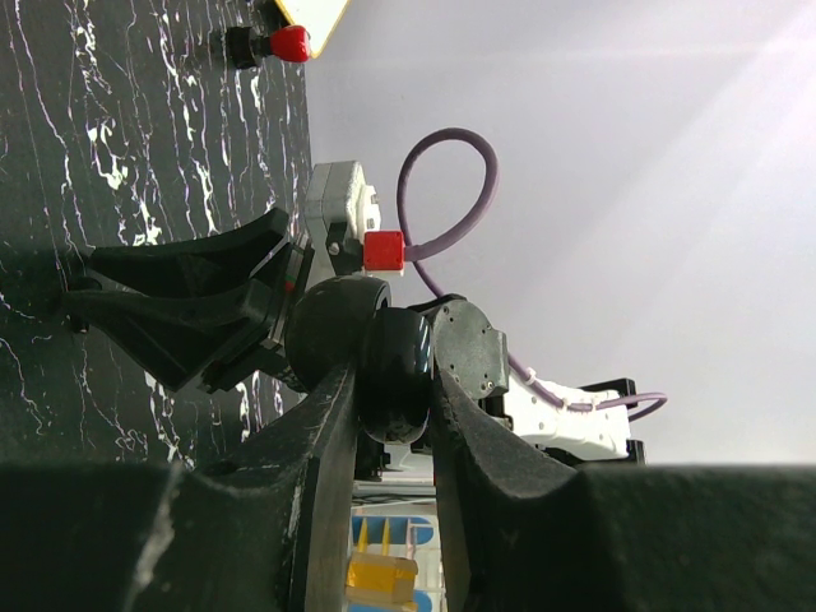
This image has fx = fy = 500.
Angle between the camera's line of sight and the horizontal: 4 deg
